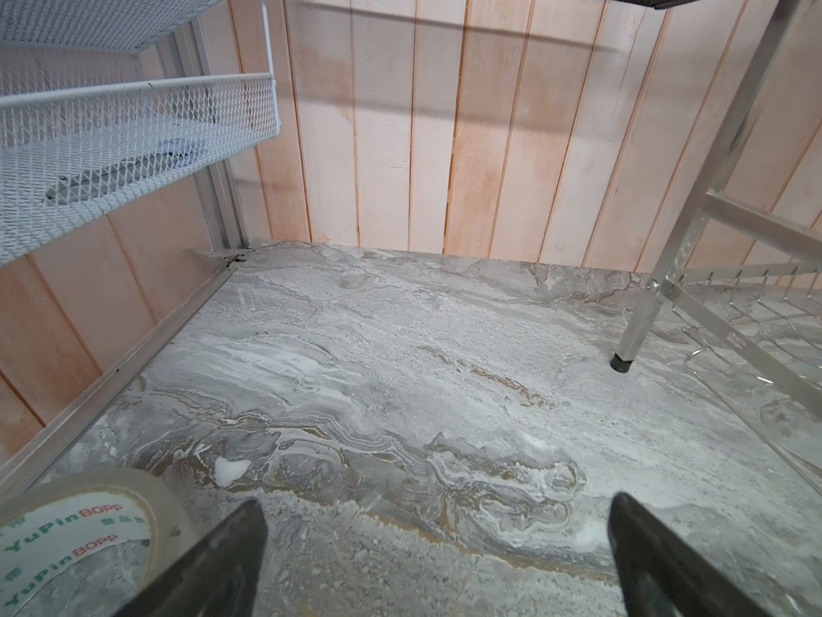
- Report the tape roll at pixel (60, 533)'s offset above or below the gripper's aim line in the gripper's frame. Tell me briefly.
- It's 6.7 cm down in the gripper's frame.
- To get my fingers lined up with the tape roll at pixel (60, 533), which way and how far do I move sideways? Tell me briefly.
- Probably 17.3 cm to the left.
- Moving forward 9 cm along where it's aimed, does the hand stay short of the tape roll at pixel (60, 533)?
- no
